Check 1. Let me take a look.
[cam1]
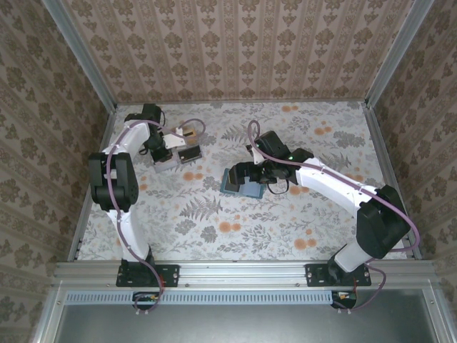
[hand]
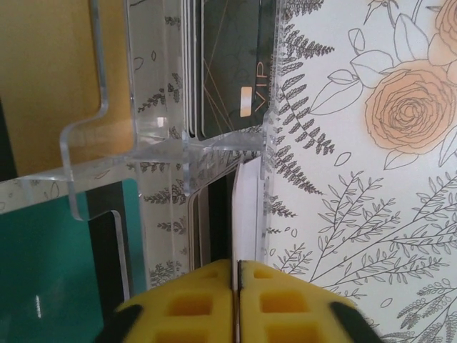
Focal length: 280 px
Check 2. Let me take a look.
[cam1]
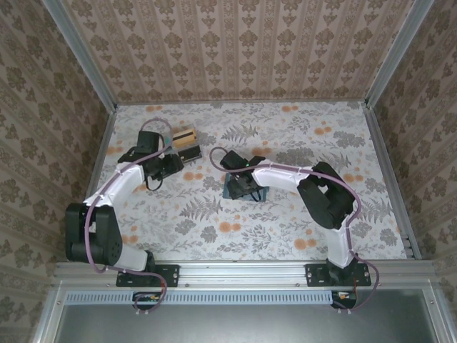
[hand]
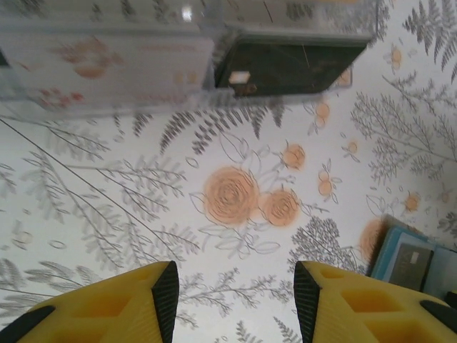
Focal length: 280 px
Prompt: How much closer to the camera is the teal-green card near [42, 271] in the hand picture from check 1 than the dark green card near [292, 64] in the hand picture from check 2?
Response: 0.082 meters

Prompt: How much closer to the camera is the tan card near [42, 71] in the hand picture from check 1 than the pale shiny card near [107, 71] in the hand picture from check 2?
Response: 0.061 meters

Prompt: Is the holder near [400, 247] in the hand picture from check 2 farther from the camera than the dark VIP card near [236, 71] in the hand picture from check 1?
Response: Yes

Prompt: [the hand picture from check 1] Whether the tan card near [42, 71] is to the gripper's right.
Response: No

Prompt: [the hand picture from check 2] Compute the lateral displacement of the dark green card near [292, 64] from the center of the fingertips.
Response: Right by 0.033 meters

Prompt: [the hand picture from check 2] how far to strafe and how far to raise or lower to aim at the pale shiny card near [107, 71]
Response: Left by 0.059 meters, up by 0.058 meters

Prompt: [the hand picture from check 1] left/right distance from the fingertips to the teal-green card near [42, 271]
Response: Left by 0.053 meters

